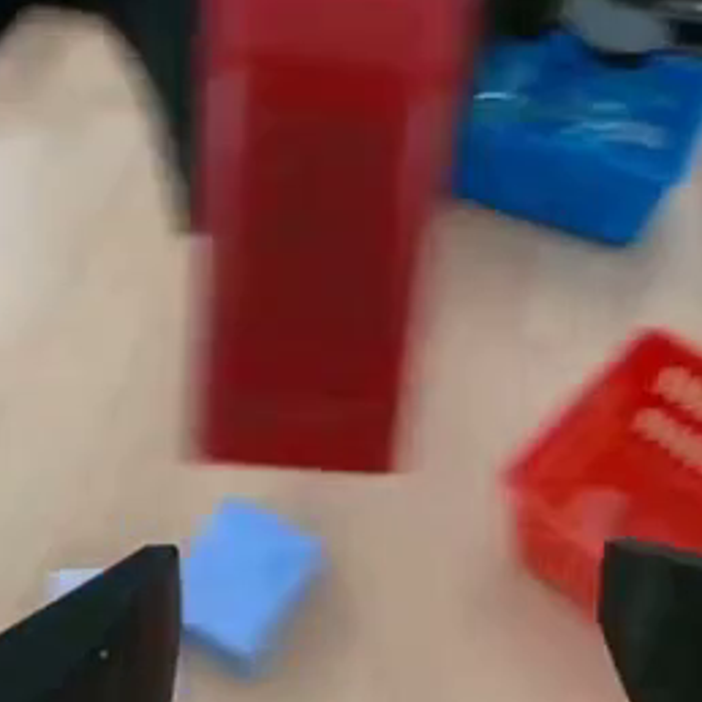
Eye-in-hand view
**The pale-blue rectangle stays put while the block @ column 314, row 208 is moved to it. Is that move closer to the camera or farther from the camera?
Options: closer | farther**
farther

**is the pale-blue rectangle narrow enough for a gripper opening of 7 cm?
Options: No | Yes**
Yes

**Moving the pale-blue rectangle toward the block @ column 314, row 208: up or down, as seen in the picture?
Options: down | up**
up

